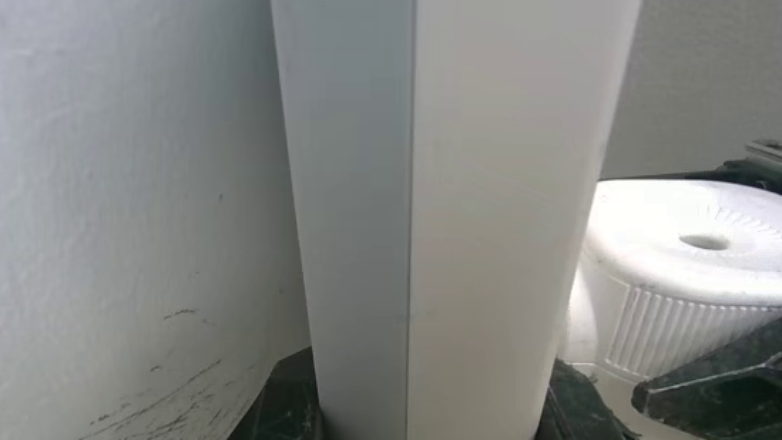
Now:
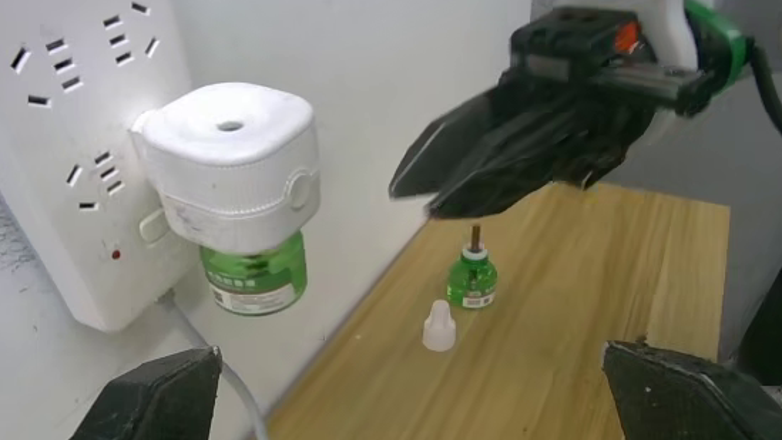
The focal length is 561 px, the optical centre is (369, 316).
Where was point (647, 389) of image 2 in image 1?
on the gripper
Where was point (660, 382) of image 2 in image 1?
on the gripper
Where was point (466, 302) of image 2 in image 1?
out of view
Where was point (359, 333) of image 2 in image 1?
out of view
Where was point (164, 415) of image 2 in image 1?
on the gripper
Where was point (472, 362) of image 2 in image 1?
out of view
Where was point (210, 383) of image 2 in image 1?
on the gripper
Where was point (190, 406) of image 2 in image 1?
on the gripper
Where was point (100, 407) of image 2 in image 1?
on the gripper
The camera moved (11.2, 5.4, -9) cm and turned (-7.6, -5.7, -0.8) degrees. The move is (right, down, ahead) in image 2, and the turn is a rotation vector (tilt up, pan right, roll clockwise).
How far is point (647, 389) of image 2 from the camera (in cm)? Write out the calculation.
Match in image 1: it moves with the camera, so can't triangulate
Estimated depth ~ 8.6 cm
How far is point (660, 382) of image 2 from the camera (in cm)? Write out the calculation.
Match in image 1: it moves with the camera, so can't triangulate
Estimated depth ~ 8.4 cm
